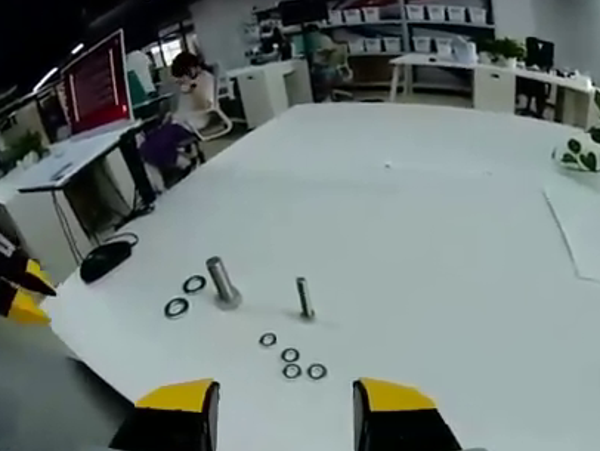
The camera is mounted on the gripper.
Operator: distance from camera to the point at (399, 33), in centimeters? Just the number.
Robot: 413.7
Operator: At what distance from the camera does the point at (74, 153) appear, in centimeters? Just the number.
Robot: 62.2
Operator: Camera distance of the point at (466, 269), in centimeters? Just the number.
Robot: 35.5
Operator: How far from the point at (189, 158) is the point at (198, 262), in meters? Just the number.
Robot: 2.106
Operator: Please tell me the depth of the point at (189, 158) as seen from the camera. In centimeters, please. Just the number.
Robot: 234.2
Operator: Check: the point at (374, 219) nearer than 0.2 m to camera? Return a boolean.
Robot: false
